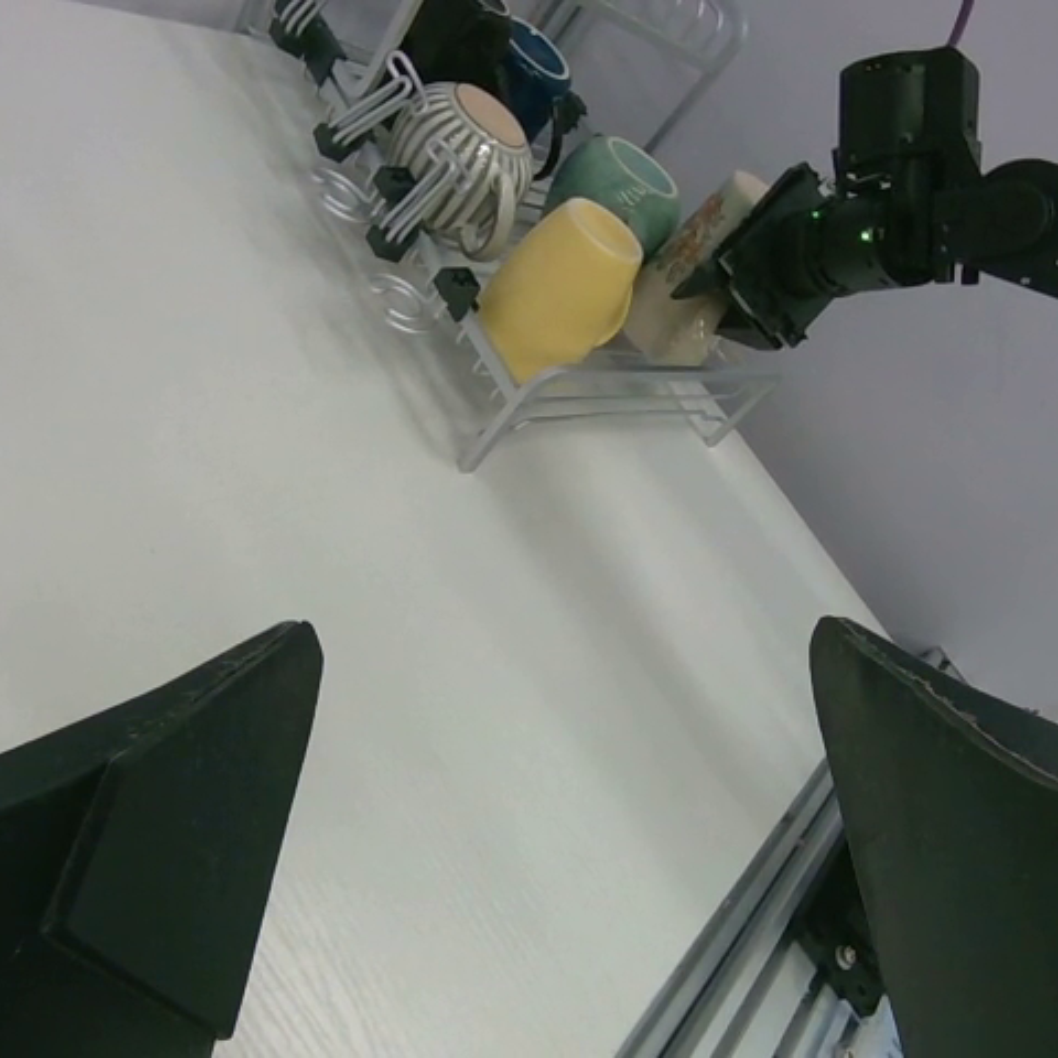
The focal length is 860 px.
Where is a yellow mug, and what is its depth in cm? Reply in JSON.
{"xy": [556, 298], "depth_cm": 52.1}
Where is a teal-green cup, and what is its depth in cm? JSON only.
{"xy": [611, 170], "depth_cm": 66.6}
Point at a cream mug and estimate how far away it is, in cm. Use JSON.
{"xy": [463, 120], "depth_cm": 56.3}
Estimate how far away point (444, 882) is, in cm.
39.6
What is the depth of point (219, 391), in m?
0.47
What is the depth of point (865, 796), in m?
0.12
